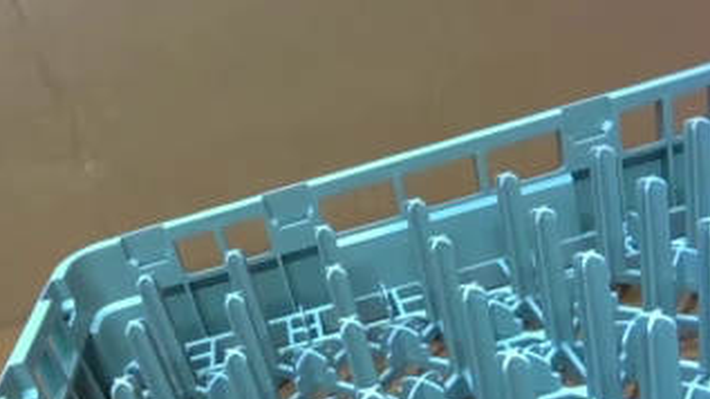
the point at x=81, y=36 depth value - 550 mm
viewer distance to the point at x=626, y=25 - 615 mm
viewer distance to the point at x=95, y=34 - 551 mm
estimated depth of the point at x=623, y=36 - 617 mm
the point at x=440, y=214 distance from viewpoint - 473 mm
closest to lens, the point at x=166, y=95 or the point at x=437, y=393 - the point at x=437, y=393
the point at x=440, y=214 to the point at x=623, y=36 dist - 252 mm
